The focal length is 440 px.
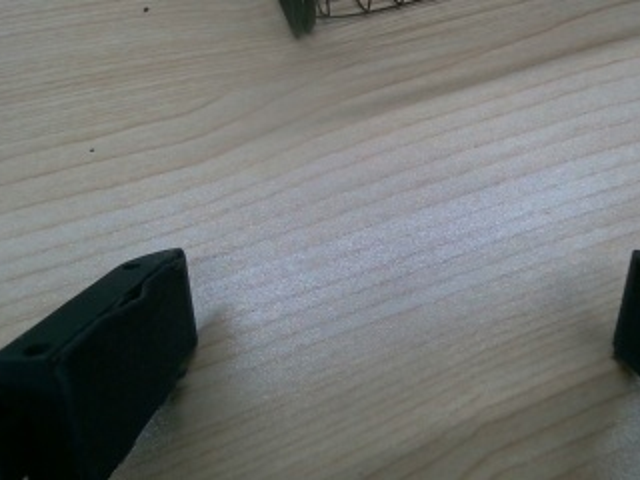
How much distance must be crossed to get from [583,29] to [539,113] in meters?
0.042

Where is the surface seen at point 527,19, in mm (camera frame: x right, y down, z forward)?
(69, -74, 139)

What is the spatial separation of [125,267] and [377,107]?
0.082m

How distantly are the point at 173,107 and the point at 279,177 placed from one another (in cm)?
4.2

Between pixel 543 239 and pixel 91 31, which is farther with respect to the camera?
pixel 91 31

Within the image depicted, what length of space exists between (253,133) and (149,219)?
0.037 meters

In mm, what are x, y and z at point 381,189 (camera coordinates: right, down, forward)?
(16, -13, 114)

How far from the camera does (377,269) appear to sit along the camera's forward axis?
0.342 feet

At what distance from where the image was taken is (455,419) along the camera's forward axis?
88mm

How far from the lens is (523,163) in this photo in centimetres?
11.4

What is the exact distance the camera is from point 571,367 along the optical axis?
0.090 meters

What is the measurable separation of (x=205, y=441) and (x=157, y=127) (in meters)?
0.086

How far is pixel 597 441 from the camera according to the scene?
0.084m

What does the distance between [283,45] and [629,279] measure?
0.387ft

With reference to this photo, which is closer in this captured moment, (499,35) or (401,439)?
(401,439)

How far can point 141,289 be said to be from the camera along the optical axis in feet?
0.239

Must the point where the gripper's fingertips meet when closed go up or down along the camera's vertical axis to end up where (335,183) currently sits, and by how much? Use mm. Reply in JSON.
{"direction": "up", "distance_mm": 23}

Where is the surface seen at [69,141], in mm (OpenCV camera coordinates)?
(-70, -28, 129)

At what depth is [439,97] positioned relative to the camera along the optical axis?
0.127 metres

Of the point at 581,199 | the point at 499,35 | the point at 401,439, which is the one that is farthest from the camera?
the point at 499,35

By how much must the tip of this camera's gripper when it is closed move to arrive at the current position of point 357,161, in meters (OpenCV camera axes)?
(-0.010, -0.029, 0.007)

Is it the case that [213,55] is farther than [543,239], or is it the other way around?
[213,55]

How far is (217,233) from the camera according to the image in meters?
0.112

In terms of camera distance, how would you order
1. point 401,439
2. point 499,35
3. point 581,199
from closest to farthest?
point 401,439, point 581,199, point 499,35

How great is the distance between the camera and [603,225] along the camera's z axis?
10.4 cm

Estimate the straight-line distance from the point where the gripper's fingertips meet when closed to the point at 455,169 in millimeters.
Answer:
32

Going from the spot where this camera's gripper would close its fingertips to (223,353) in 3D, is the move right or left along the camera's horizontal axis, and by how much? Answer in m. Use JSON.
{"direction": "left", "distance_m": 0.041}
